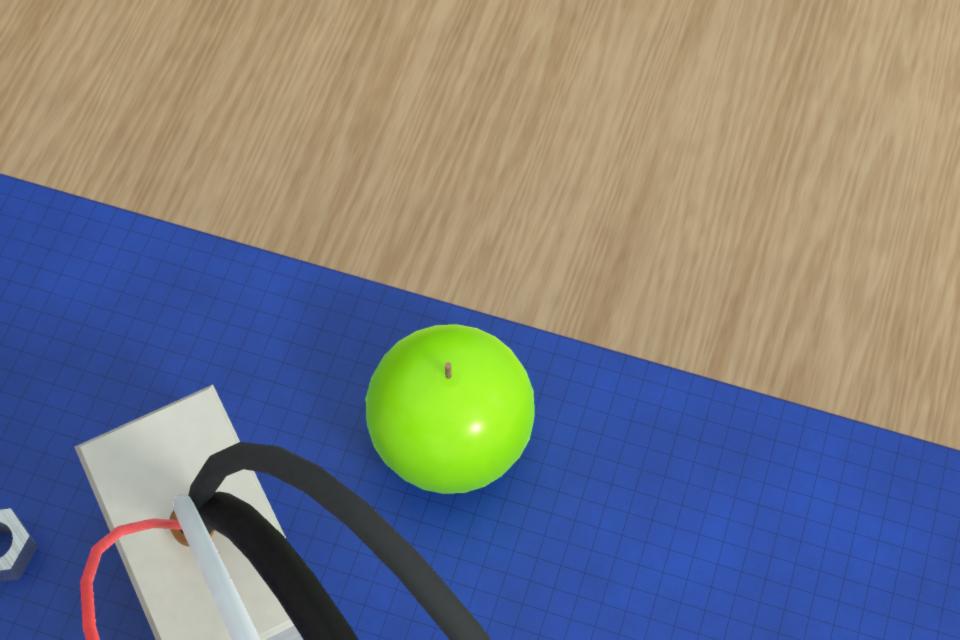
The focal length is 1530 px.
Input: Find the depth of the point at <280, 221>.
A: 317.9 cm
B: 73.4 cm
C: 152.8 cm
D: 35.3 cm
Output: C: 152.8 cm
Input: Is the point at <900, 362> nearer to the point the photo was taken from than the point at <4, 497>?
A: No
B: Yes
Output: A: No
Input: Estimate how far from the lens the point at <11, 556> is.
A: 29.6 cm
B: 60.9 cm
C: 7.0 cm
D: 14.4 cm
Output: B: 60.9 cm
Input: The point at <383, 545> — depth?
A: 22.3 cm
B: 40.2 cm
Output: B: 40.2 cm
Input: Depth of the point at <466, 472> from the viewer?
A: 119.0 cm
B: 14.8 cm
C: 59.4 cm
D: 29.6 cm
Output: C: 59.4 cm
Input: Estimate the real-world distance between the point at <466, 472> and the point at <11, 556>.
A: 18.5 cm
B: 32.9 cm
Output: A: 18.5 cm
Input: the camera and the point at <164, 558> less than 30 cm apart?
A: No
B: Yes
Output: A: No
